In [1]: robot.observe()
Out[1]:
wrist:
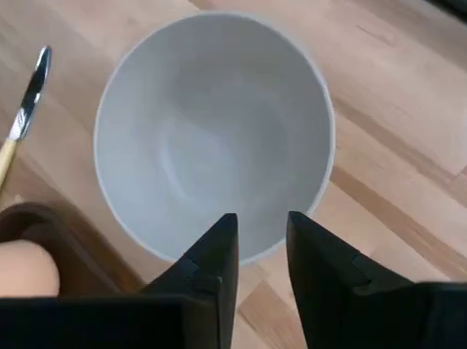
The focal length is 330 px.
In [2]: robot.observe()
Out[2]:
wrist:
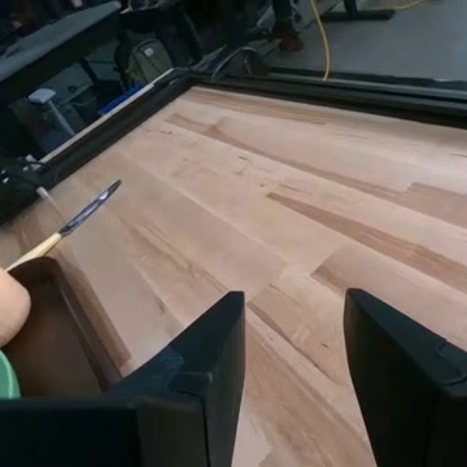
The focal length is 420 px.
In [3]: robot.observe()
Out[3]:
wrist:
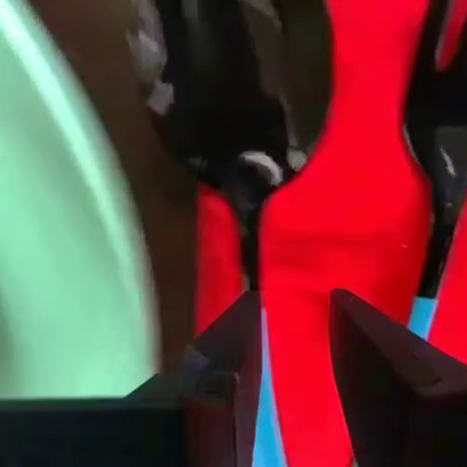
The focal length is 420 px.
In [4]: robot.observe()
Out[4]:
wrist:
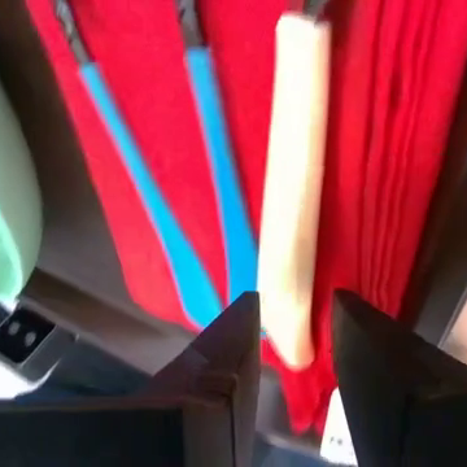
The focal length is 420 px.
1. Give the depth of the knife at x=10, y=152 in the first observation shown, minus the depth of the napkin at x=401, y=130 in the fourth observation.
10.5 in.
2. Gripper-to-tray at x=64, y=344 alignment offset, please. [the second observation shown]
6.9 in to the left and 6.4 in down.
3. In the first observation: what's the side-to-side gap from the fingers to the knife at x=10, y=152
9.7 in to the left.
